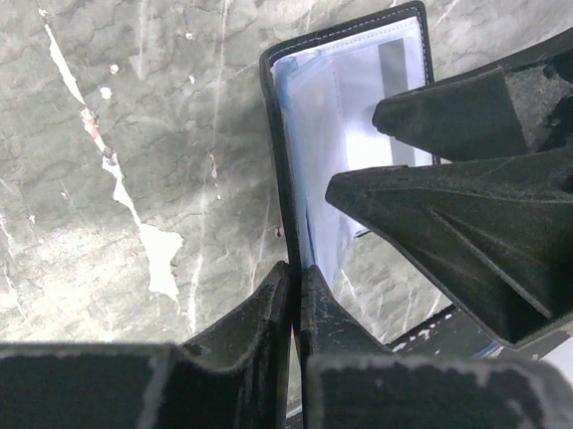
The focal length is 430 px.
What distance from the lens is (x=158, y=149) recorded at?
170mm

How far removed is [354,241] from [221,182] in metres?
0.08

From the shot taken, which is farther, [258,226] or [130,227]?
[258,226]

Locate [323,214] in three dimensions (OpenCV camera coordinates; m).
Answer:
(0.014, 0.000, 0.156)

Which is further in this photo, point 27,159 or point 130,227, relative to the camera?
point 130,227

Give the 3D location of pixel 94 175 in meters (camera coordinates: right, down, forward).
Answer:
(-0.071, -0.014, 0.164)

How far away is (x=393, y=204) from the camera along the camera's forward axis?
134 millimetres

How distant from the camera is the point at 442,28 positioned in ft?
0.68

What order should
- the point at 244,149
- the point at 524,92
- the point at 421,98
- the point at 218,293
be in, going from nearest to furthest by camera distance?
the point at 524,92 → the point at 421,98 → the point at 244,149 → the point at 218,293

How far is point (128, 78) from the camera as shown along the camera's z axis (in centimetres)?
15.7

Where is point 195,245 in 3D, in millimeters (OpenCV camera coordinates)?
(-39, 14, 191)

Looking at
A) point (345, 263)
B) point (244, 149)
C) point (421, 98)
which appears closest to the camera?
point (421, 98)

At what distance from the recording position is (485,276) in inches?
5.27

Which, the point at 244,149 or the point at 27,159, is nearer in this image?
the point at 27,159

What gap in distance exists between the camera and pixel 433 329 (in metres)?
0.29

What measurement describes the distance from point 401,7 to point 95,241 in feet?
0.54

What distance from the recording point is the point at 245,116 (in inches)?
7.09

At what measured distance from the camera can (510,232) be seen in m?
0.12

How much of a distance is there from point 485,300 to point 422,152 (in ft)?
0.35

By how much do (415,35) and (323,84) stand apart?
0.167 feet

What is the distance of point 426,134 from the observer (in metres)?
0.17

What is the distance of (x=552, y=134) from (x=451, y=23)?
0.295 ft

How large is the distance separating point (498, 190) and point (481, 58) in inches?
6.00
